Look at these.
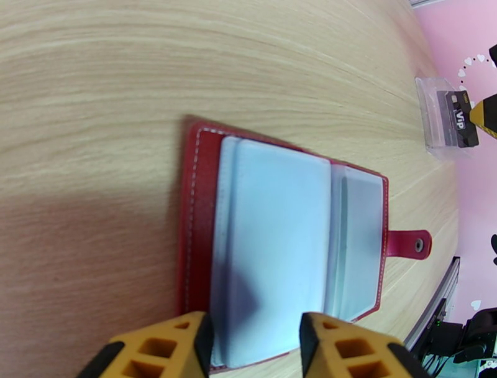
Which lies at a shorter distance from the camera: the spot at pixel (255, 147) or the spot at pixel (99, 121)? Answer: The spot at pixel (99, 121)
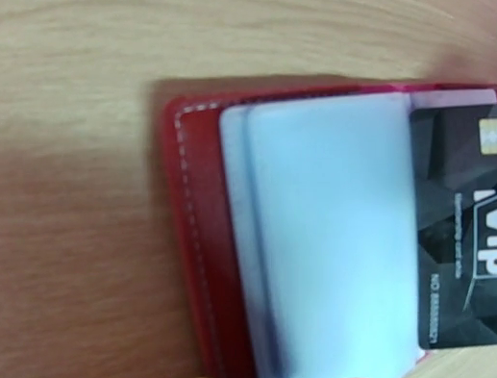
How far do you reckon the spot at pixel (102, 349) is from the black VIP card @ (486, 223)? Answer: 11.8 cm
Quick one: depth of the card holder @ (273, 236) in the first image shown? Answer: 10.6 cm
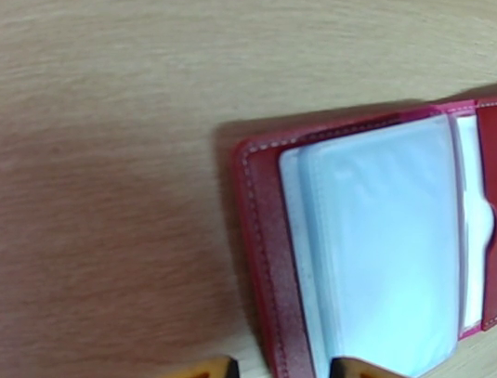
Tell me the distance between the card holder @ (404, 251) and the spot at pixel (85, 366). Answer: 10.5 cm
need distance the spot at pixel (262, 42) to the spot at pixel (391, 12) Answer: 5.1 cm
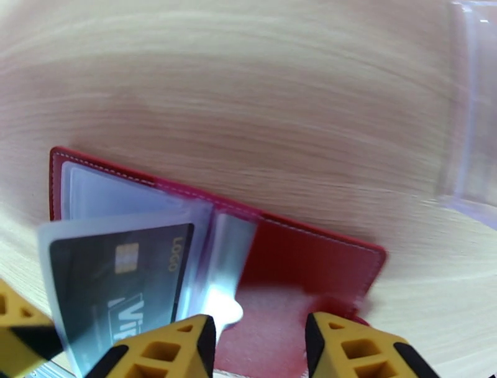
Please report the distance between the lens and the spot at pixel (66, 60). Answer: 8.3 cm
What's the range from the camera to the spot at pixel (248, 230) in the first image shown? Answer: 9.9 cm
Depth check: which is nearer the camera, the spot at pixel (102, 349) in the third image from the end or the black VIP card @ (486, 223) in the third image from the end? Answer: The spot at pixel (102, 349) in the third image from the end
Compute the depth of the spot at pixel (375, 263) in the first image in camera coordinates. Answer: 16.1 cm
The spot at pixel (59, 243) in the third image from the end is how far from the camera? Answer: 7.8 cm
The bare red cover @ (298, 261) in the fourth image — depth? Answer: 10.6 cm
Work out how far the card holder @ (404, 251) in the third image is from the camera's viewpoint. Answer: 11.8 cm
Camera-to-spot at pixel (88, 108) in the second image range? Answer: 8.0 cm
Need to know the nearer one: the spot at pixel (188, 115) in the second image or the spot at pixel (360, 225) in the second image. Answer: The spot at pixel (188, 115) in the second image
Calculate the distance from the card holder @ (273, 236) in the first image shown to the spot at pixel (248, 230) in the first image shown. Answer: 1.3 cm
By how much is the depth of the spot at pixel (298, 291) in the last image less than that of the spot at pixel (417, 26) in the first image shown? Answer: 29.4 cm
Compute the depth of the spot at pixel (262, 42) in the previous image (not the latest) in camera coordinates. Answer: 10.5 cm
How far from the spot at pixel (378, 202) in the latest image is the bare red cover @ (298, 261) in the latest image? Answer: 4.1 cm
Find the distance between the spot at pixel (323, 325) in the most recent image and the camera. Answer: 7.7 cm
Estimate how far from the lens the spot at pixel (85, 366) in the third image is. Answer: 9.7 cm
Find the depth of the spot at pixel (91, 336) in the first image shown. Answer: 6.9 cm
